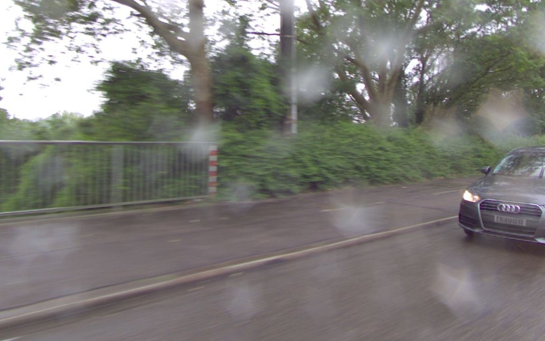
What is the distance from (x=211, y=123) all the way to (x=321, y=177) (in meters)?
2.98

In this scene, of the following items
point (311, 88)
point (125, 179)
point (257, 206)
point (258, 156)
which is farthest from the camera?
point (311, 88)

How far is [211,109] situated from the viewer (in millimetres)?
11336

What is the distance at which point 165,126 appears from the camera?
36.4 feet

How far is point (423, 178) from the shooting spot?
15818 millimetres

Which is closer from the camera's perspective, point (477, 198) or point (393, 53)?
point (477, 198)

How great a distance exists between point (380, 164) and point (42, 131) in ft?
39.5

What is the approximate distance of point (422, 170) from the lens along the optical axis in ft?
52.6

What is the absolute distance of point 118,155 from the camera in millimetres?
7851

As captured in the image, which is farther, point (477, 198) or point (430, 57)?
point (430, 57)

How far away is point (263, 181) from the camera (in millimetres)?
10262

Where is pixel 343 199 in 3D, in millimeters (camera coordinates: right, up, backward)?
(1557, -607, -10549)

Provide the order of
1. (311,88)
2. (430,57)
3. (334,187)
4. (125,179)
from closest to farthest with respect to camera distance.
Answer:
(125,179)
(334,187)
(311,88)
(430,57)

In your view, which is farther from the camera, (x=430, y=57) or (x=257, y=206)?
(x=430, y=57)

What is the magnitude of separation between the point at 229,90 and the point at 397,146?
6.39 m

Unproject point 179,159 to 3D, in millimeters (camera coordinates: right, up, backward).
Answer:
(-1983, 224, -9772)

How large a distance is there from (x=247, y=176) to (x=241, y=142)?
930mm

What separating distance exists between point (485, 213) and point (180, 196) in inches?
202

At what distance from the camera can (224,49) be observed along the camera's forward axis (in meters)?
11.7

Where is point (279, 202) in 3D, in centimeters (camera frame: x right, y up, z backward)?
(13, -64, -976)

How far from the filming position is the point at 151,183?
30.4 ft

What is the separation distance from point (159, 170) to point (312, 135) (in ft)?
17.2

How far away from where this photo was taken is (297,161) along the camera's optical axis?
11.2 m
